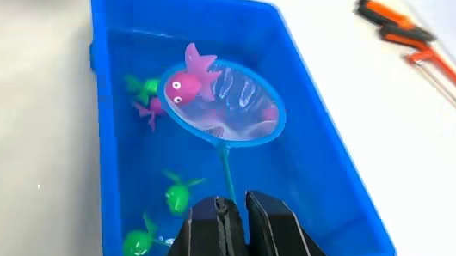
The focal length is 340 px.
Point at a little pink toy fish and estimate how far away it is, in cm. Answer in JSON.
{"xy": [190, 82], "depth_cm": 20.9}
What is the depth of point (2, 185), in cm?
23.4
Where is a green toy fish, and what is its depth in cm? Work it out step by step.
Position in the image: (178, 194)
Opposite edges: (176, 215), (182, 183)
Size in the image = √((182 - 176)² + (215 - 183)²) = 33 px
Physical size ≈ 2.4 cm
Depth = focal length × physical size / size in the image = 340 × 2.4 / 33 = 24.7 cm
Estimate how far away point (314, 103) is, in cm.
27.1
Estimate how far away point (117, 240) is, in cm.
17.4
